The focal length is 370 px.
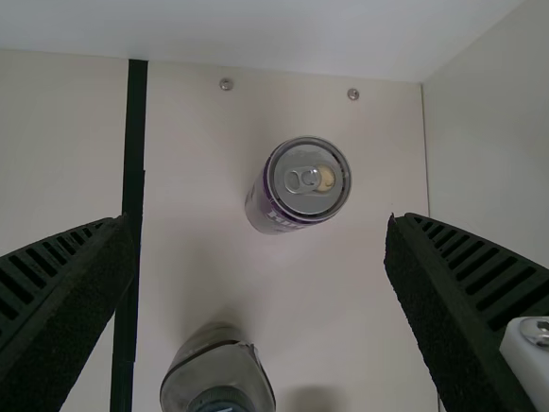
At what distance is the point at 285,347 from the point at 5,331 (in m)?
0.321

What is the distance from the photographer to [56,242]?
0.313 ft

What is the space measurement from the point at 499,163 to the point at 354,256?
0.159 meters

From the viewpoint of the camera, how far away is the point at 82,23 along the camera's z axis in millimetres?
318

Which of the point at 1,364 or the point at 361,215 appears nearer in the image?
the point at 1,364

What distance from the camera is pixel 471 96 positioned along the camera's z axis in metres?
0.345

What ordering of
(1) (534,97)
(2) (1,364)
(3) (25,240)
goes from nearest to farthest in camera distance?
(2) (1,364) → (1) (534,97) → (3) (25,240)

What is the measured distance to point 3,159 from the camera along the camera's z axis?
13.60 inches

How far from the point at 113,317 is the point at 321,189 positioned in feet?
0.775

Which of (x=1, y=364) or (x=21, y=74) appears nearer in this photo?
(x=1, y=364)

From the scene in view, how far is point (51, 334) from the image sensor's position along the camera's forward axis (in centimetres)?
7.3

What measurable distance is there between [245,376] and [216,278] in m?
0.149

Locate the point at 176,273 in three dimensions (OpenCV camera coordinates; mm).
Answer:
(-93, 64, 355)

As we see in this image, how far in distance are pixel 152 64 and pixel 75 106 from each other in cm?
8.5

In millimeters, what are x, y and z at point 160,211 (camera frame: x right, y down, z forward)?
(-110, 5, 360)

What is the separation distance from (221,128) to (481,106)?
9.79 inches

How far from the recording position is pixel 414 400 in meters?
0.376

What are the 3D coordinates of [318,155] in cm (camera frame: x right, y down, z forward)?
(2.8, -3.2, 23.3)

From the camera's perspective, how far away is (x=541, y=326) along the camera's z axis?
0.200 feet

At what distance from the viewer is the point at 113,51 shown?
36.2cm

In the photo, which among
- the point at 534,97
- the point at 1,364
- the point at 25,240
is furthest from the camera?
the point at 25,240

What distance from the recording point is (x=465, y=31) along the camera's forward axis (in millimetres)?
327

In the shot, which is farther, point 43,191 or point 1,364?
point 43,191
